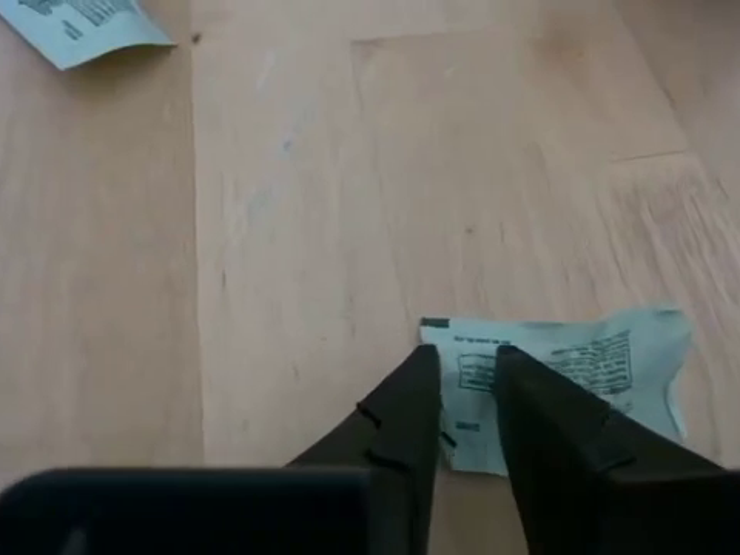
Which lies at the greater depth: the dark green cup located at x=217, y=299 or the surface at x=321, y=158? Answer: not in frame
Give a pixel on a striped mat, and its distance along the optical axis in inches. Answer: no striped mat in this image
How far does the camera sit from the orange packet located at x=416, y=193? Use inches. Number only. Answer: not in frame
